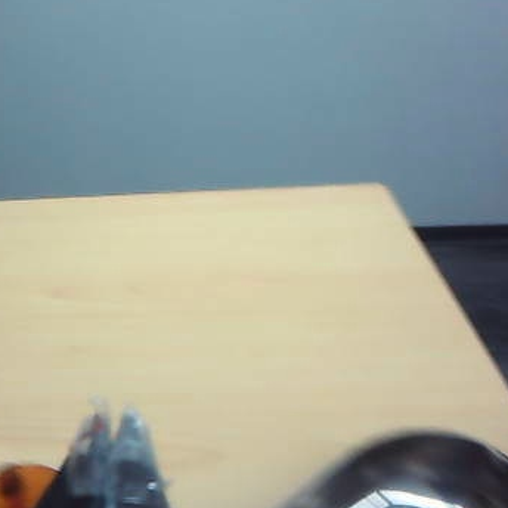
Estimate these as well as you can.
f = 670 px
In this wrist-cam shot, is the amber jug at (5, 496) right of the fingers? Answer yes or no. No.
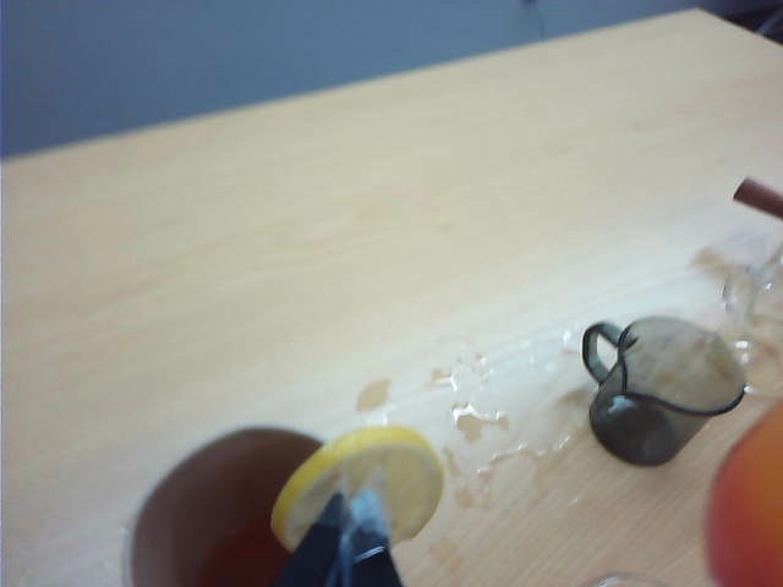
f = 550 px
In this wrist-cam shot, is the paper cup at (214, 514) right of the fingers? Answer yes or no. No.
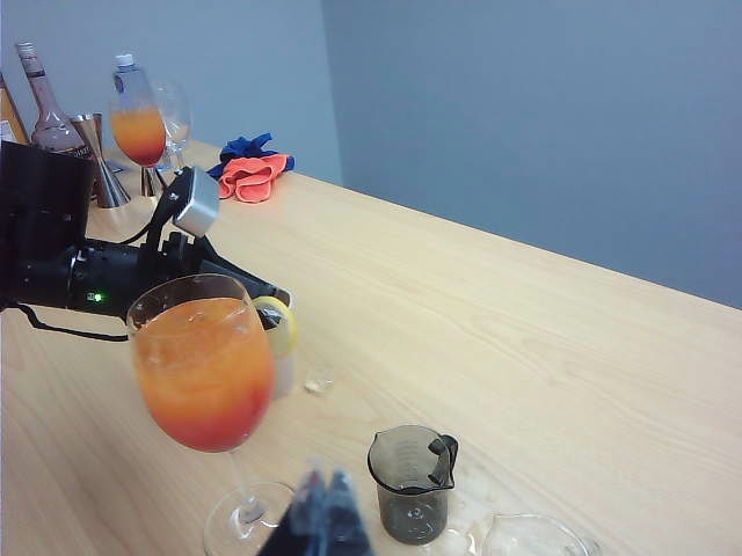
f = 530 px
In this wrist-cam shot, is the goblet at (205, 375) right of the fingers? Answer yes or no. No.
